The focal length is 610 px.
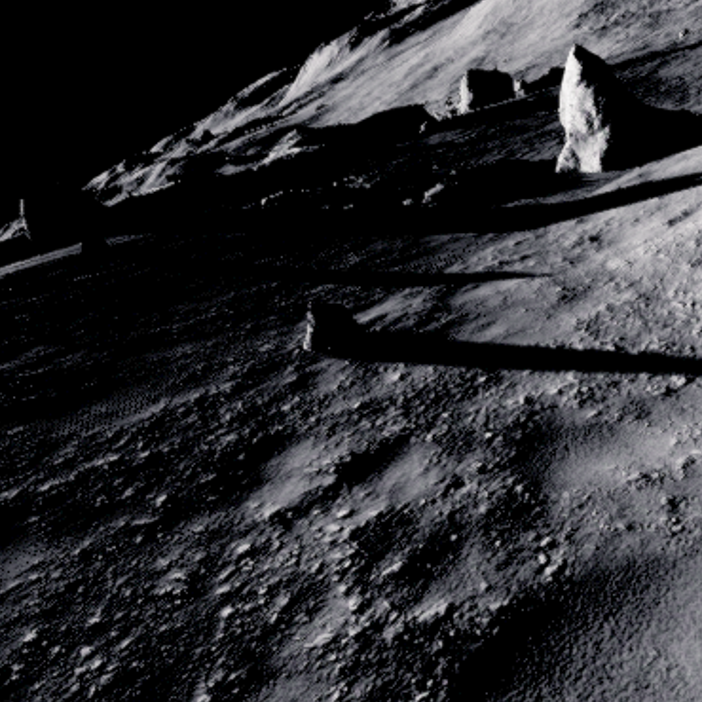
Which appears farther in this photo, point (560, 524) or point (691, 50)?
point (691, 50)

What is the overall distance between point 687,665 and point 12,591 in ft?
12.4

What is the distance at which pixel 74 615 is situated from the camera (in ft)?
11.3

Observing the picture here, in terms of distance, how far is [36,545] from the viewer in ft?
13.8

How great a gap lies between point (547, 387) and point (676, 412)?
995 mm

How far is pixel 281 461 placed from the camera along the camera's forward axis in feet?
15.5

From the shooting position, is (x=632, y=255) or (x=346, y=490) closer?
(x=346, y=490)

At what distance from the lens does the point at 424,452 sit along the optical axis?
14.2ft

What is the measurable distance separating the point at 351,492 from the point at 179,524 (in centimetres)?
124

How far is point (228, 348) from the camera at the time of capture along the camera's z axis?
25.1ft

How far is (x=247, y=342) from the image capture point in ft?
25.5

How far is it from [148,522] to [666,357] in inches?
162

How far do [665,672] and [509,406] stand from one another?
2.49 meters

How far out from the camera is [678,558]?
112 inches

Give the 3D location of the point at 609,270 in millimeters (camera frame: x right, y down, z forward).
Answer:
(2965, -894, 7088)

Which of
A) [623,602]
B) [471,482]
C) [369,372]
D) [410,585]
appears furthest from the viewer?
[369,372]

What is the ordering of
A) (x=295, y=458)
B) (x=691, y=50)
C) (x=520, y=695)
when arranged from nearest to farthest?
(x=520, y=695), (x=295, y=458), (x=691, y=50)

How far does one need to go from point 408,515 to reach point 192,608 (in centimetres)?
138

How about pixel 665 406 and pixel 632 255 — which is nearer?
pixel 665 406

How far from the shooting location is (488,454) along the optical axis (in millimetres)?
4114

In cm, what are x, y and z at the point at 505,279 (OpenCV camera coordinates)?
(196, -87, 783)

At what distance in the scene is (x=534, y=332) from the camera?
5.92 m

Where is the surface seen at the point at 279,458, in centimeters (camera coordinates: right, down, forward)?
(-57, 87, 478)
